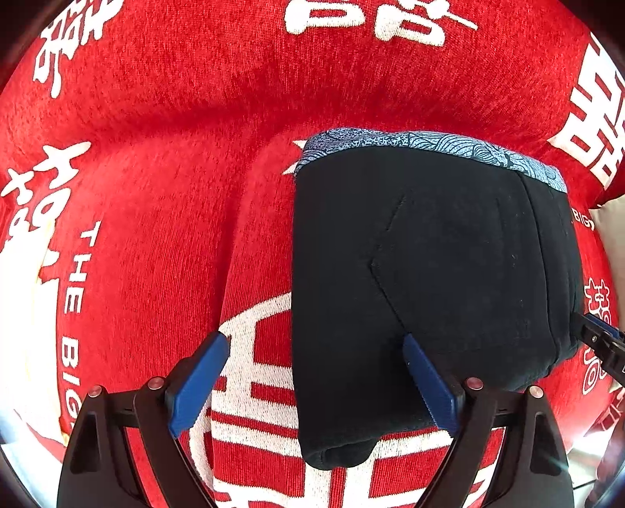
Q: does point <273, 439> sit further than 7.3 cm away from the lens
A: Yep
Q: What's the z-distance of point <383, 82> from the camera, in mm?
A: 180 mm
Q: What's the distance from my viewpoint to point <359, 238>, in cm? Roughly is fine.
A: 13 cm
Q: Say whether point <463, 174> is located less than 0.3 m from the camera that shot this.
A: Yep
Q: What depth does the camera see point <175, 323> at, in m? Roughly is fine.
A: 0.18 m
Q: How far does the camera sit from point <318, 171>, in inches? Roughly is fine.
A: 6 in
